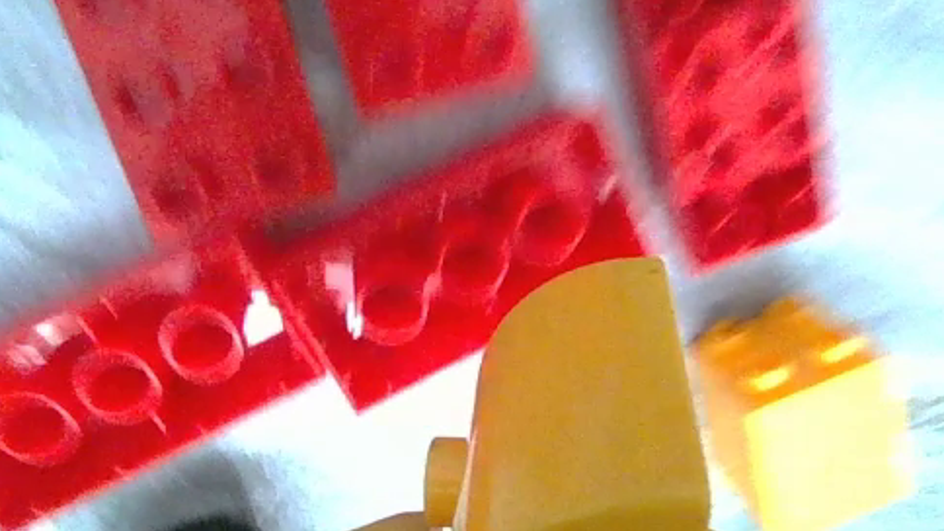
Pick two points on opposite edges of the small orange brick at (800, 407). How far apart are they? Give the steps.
Physical size ≈ 4.9 cm
Endpoints: (759, 313), (850, 521)
Size in the image = √((850 - 759)² + (521 - 313)²) = 227 px
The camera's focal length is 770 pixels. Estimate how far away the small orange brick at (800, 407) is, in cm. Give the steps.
Distance from the camera = focal length × physical size / size in the image = 770 × 4.9 / 227 = 16.6 cm
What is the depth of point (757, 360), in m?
0.161
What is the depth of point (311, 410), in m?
0.165
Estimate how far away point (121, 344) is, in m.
0.131
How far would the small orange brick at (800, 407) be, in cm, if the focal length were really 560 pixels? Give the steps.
Distance from the camera = focal length × physical size / size in the image = 560 × 4.9 / 227 = 12.1 cm
